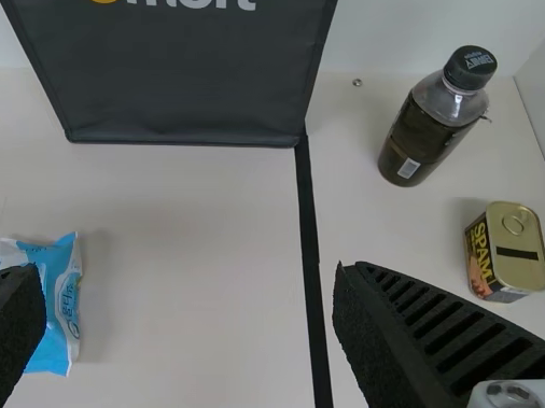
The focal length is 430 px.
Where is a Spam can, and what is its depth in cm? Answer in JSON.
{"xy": [504, 242], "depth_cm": 43.6}
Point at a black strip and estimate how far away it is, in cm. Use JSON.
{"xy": [303, 168], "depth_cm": 52.7}
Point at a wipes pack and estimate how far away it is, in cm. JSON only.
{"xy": [59, 264], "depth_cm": 41.5}
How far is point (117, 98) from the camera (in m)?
0.477
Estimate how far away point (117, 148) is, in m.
0.537
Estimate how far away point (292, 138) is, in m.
0.526
